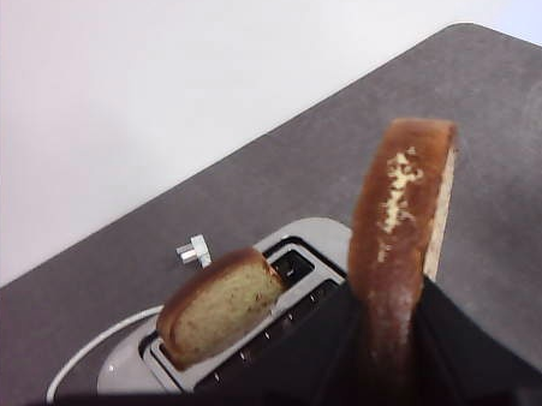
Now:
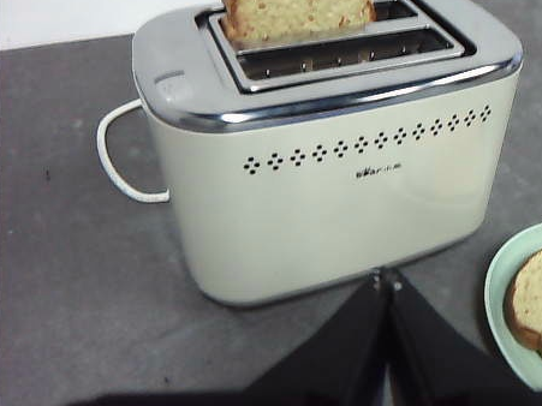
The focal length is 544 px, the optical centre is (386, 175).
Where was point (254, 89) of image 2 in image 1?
out of view
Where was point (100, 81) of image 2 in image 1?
[21, 345]
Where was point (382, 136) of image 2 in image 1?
hidden
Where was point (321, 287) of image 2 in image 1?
out of view
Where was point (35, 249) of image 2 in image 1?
out of view
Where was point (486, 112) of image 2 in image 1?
hidden
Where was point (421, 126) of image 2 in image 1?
hidden
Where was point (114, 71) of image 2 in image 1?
[29, 327]
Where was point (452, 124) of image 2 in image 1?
hidden
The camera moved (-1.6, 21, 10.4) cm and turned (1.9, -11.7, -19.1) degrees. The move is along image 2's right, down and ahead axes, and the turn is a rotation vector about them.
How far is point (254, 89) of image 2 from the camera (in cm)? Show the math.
In image 1: out of view, so can't triangulate
Estimated depth ≈ 31.5 cm
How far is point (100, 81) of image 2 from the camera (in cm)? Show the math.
In image 1: (21, 345)
Lens distortion: small
Corrected for the turn = (21, 345) rotated by (-1.9, 11.7, 19.1) degrees = (128, 246)
Shift in y = 246 − 81 = 165 px
Pixels from centre = 246 − 175 = 71 px
Depth = (focal length × move down − pixels from centre × move ahead) / shift = (544 × 21 − 71 × 10.4) / 165 = (11424 − 738.4) / 165 = 10685.6 / 165 = 64.8 cm
